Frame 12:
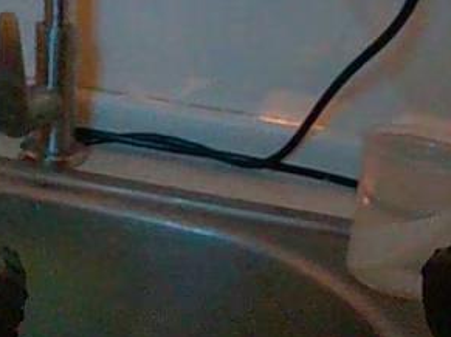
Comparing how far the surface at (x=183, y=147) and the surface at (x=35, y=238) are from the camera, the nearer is the surface at (x=35, y=238).
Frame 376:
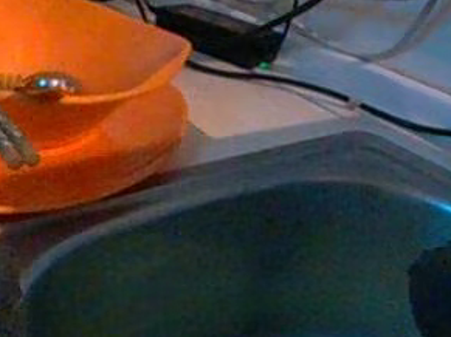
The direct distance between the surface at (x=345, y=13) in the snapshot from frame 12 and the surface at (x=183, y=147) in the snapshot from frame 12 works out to 13.4 cm.
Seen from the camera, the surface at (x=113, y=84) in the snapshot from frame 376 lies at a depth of 42.1 cm.
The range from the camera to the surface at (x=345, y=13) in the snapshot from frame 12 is 38.9 cm.
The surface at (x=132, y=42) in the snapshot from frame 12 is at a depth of 41.7 cm.
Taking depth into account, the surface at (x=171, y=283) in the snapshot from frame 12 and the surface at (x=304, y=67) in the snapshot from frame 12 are 16.4 cm apart.
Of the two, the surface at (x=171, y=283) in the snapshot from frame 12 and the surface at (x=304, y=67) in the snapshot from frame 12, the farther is the surface at (x=304, y=67) in the snapshot from frame 12.
